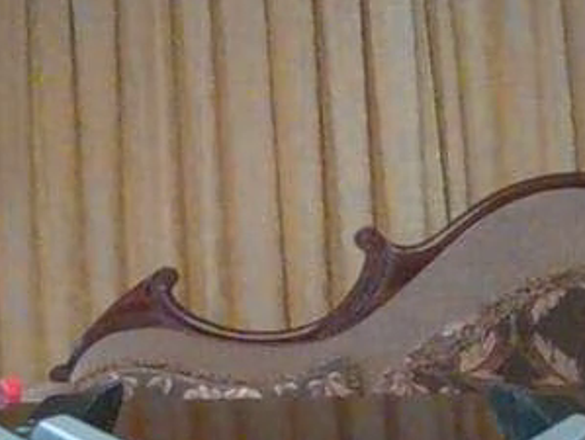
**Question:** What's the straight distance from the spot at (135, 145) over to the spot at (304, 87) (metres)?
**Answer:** 0.62

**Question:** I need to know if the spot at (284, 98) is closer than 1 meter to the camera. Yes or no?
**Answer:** No

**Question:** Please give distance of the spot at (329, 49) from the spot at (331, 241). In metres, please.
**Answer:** 0.64

